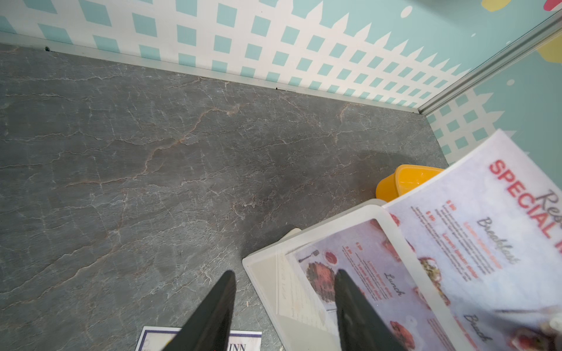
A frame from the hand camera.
Q1. what's the side-to-side gap from the fingers to the white menu holder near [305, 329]
(A) left: 25 mm (B) right: 25 mm
A1. B

Q2. Robot, how far forward along the gripper's axis is the white menu holder from your fingertips?
(A) 225 mm (B) 61 mm (C) 117 mm (D) 32 mm
A2. B

Q3. For the white menu holder, give the up-or-down offset from the gripper's boresight in the wrist image.
(A) up: 167 mm (B) down: 167 mm
A3. B

